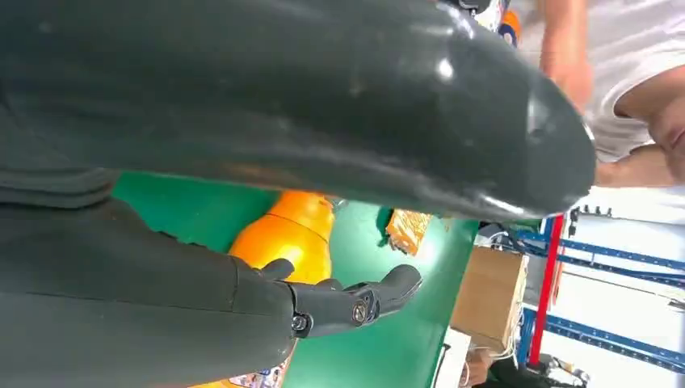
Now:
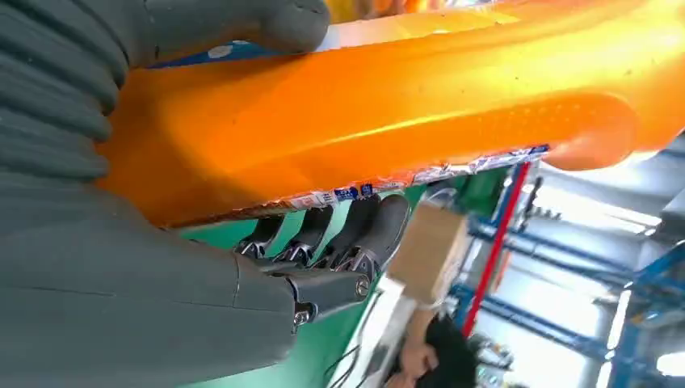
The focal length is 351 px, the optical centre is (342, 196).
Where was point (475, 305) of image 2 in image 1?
[538, 327]
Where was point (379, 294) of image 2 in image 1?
[446, 349]
